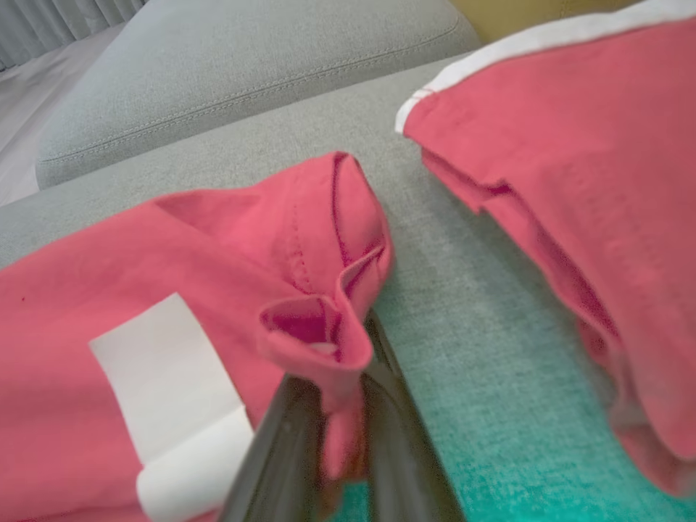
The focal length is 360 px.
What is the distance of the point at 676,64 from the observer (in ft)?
0.342

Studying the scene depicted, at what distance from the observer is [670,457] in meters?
0.064

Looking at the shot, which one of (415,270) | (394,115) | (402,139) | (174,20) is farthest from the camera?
(174,20)

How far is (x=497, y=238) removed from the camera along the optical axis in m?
0.117

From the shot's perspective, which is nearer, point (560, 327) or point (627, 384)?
point (627, 384)

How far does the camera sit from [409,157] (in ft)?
0.522

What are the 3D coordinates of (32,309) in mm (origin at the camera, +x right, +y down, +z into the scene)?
(-112, 17, 121)

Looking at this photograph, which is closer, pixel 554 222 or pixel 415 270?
pixel 554 222

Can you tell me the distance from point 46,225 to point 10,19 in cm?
387.1

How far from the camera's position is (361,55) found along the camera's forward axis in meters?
0.379

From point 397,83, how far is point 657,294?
211 millimetres

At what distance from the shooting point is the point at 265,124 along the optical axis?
9.21 inches

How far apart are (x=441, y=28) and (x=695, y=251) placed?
407mm

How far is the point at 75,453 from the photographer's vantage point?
8.9 cm

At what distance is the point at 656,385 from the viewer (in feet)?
0.201

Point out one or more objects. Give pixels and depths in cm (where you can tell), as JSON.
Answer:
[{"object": "white label", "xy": [164, 362]}, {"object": "garment", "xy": [93, 289], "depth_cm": 12.1}]

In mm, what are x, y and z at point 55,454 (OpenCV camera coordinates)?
(-81, 53, 90)

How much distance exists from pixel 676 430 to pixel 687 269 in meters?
0.029
